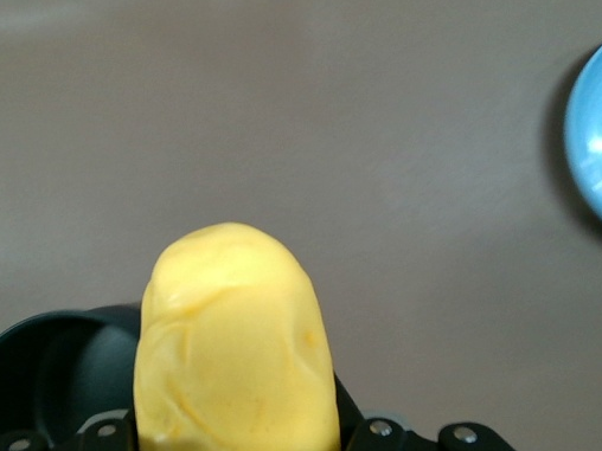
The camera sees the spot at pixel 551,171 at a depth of 15.1 inches.
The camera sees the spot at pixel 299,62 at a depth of 15.7 inches.
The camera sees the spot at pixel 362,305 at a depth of 15.1 inches.
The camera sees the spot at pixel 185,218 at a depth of 15.5 inches.
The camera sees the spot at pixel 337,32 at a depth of 15.7 inches.
